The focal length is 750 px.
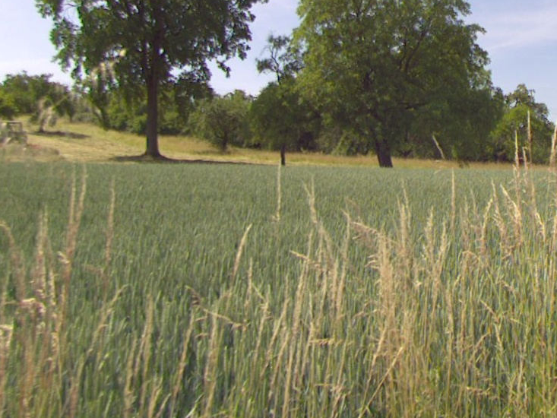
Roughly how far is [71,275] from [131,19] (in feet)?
168

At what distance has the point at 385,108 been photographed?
49.3m

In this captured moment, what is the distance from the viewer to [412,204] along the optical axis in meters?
10.3

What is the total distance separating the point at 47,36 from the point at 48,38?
38 centimetres

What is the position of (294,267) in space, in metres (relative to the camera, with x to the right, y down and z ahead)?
(0.10, 0.33, 4.48)

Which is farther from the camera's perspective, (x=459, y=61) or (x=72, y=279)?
(x=459, y=61)

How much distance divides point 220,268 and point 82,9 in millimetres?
54010

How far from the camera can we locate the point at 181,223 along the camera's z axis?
776 centimetres

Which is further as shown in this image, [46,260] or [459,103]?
[459,103]

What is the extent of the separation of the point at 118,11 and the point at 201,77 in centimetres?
1022

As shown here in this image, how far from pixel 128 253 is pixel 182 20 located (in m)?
48.6

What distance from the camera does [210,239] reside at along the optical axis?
586 centimetres

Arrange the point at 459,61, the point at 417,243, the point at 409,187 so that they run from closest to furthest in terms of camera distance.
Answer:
the point at 417,243 < the point at 409,187 < the point at 459,61

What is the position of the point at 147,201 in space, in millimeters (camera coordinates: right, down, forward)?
(-1533, -90, 9411)

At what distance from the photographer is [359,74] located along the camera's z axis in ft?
154

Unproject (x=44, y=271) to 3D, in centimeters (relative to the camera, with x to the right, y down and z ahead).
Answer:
(-124, 32, 437)

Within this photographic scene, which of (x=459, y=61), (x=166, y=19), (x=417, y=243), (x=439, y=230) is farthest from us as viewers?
(x=166, y=19)

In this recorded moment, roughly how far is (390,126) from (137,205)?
3944 centimetres

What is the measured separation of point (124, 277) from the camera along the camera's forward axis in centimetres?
417

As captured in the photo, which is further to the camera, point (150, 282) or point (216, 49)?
point (216, 49)

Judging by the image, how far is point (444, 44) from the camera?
50.1 m

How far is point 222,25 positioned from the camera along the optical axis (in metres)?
52.3

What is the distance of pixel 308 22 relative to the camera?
46.9m
